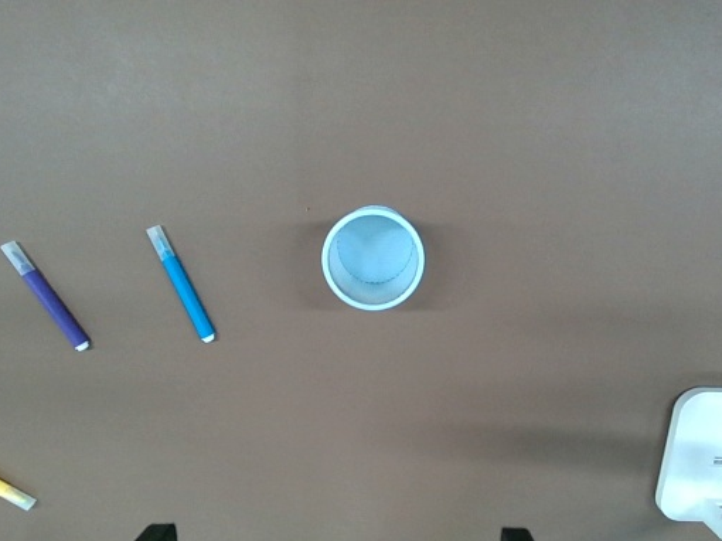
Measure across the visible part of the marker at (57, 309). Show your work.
Real size ≈ 13.4 cm
Opposite edges: (7, 243), (86, 348)
Size in pixels = √((86 − 7)² + (348 − 243)²) = 131 px
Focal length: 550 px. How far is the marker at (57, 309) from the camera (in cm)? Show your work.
Depth = focal length × real size / size in pixels = 550 × 13.4 / 131 = 56.3 cm
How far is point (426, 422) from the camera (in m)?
0.633
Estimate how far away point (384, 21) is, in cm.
50.9
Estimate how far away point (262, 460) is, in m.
0.651
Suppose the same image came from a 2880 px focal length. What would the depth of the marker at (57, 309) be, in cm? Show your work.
Depth = focal length × real size / size in pixels = 2880 × 13.4 / 131 = 294.6 cm
